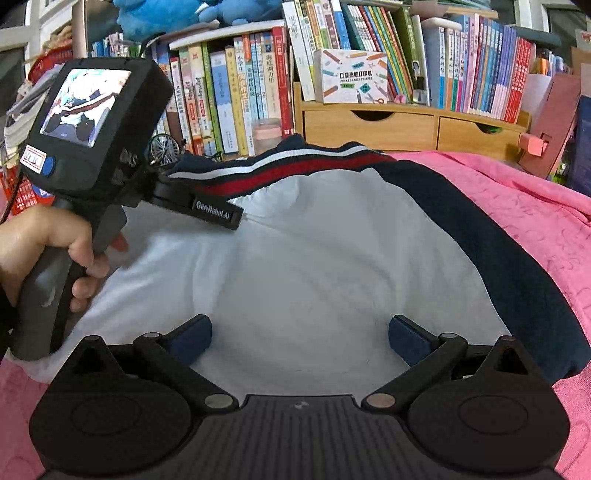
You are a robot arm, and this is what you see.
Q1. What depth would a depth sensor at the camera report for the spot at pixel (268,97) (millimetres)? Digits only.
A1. 417

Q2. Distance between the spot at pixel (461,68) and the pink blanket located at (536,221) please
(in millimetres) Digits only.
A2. 320

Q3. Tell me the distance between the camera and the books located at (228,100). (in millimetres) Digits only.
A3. 422

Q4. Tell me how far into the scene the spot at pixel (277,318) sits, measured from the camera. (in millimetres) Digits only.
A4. 149

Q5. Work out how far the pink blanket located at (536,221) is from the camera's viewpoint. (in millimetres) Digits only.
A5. 246

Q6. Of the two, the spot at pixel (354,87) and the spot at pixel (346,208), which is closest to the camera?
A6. spot at pixel (346,208)

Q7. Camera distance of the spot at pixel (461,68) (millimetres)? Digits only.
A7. 358

